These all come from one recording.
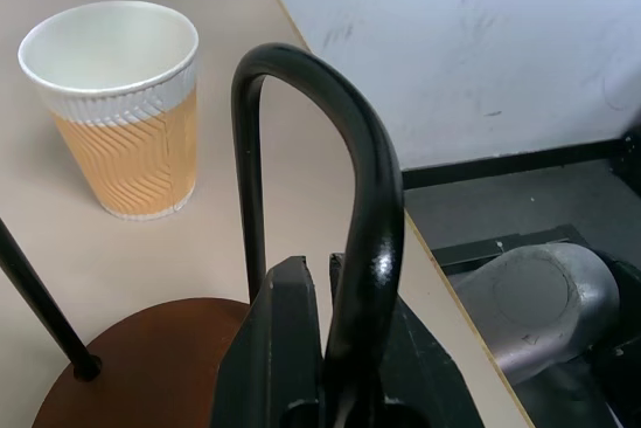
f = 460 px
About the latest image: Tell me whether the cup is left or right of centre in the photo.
left
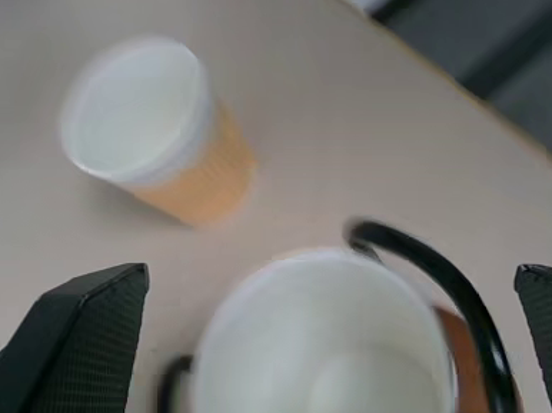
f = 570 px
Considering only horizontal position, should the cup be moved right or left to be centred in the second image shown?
right
